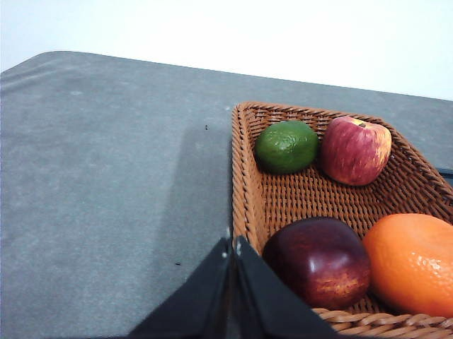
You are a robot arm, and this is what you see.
- To set a sponge in the same half of the image as the red-yellow apple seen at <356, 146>, should the robot put it in the right or left half? Return JSON.
- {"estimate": "right"}
- If a divider were set up midway between the red-yellow apple and the green fruit seen at <287, 145>, which compartment would the red-yellow apple end up in, from the camera's view: right or left? Return JSON.
- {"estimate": "right"}
